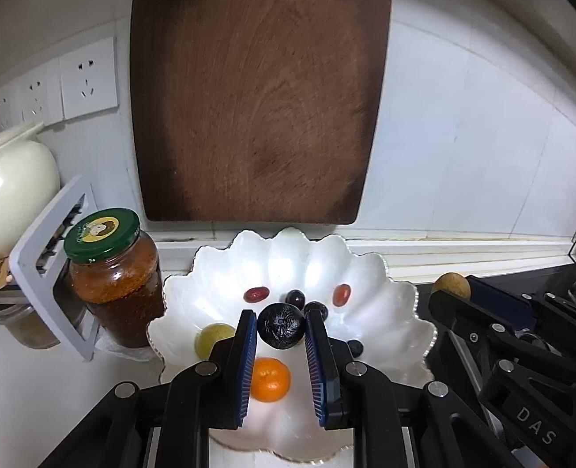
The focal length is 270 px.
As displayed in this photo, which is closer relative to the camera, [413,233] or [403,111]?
[403,111]

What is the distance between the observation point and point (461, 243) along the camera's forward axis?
1.393 feet

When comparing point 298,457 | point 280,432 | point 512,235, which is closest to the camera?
point 298,457

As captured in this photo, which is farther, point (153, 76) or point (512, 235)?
point (512, 235)

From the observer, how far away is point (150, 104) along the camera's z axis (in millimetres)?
235

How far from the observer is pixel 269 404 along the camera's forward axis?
0.225 metres

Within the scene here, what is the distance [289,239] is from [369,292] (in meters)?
0.127

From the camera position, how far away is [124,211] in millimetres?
239

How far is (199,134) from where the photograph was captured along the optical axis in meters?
0.263

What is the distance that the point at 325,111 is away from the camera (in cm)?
26.3

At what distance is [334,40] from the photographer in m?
0.219

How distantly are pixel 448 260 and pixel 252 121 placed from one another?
1.335 feet

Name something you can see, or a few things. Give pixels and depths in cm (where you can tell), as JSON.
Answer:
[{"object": "yellow-green fruit", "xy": [208, 337]}, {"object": "white scalloped bowl", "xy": [372, 266], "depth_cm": 33.4}, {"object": "grey rack", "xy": [50, 266], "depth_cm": 18.6}, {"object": "dark cutting board", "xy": [257, 90], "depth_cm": 24.5}, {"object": "dark wrinkled fruit", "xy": [280, 326], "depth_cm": 11.3}, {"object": "green lid", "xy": [103, 236], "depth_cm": 20.5}]

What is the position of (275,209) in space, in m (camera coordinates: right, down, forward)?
(-0.015, -0.030, 0.322)

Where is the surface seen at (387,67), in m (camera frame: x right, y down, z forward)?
(0.119, -0.199, 0.263)

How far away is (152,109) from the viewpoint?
0.785 feet

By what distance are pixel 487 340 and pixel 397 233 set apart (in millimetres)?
334

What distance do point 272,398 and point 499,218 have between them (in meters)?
0.511
